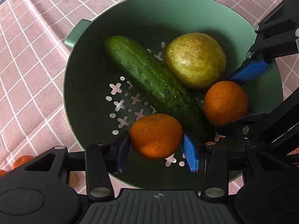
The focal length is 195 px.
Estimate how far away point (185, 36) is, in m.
0.201
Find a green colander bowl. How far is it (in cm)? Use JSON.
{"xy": [209, 11], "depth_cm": 20.3}
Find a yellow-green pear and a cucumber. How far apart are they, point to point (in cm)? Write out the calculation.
Yellow-green pear: pixel (195, 60), depth ≈ 19.0 cm
Cucumber: pixel (154, 82), depth ≈ 18.9 cm
Offset in the image plane ≈ 4.6 cm
Depth offset = 19.0 - 18.9 = 0.1 cm
Distance = sqrt(offset in the image plane^2 + depth offset^2) = sqrt(4.6^2 + 0.1^2) = 4.6 cm
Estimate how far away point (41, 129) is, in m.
0.218
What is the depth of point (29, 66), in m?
0.253
